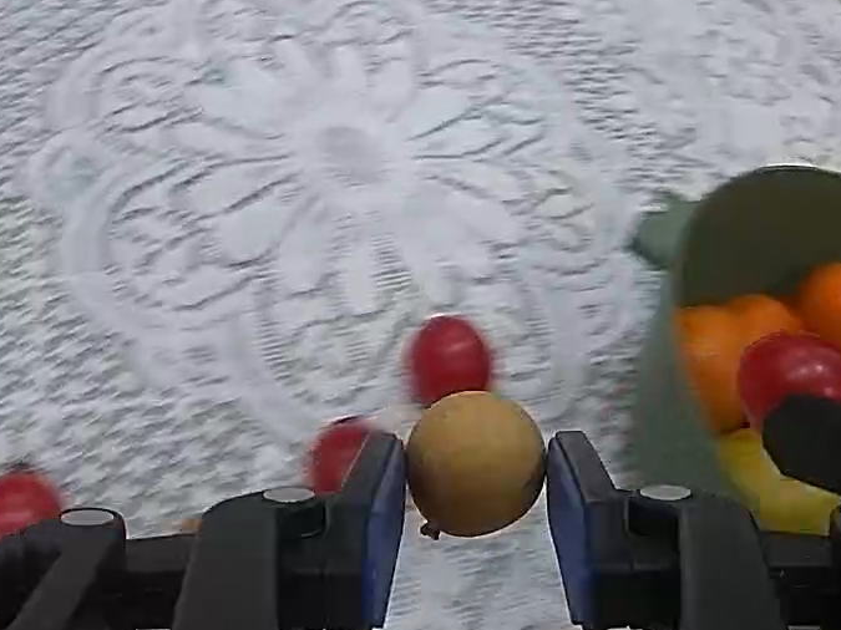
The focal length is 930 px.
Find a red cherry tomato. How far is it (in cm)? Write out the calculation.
Pixel: (450, 356)
Opposite edges: (408, 368), (486, 345)
Size in the image = sqrt((486 - 408)**2 + (368 - 345)**2) = 81 px
Real size ~ 2.7 cm
Depth = focal length * real size / size in the image = 930 * 2.7 / 81 = 31.0 cm
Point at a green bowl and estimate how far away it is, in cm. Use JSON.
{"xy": [761, 227], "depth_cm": 34.8}
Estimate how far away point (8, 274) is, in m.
0.293
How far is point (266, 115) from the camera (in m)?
0.384
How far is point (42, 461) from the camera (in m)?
0.257
